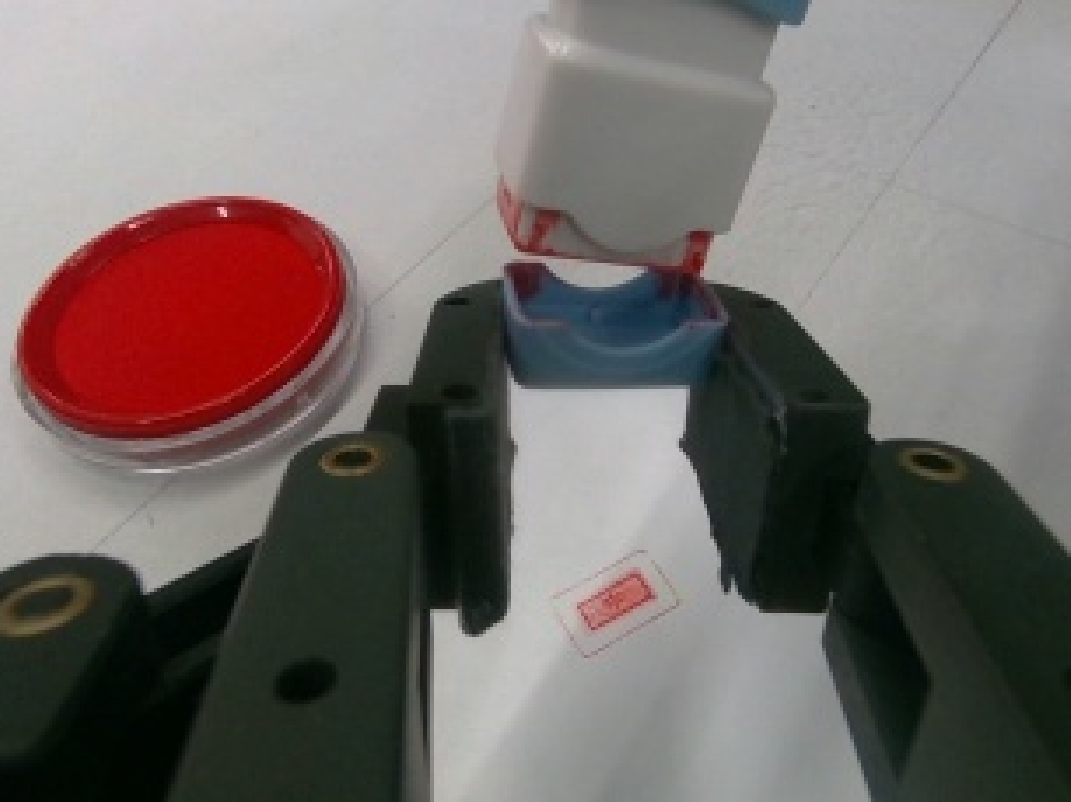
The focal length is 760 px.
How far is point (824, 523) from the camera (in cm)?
8.5
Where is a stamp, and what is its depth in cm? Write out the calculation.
Pixel: (624, 597)
Endpoints: (569, 629), (660, 576)
Apparent size = sqrt((660 - 569)^2 + (629 - 576)^2) = 105 px
Physical size ≈ 2.1 cm
Distance = focal length * physical size / apparent size = 760 * 2.1 / 105 = 15.2 cm
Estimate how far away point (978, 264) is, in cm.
19.8
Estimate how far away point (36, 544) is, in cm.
15.7
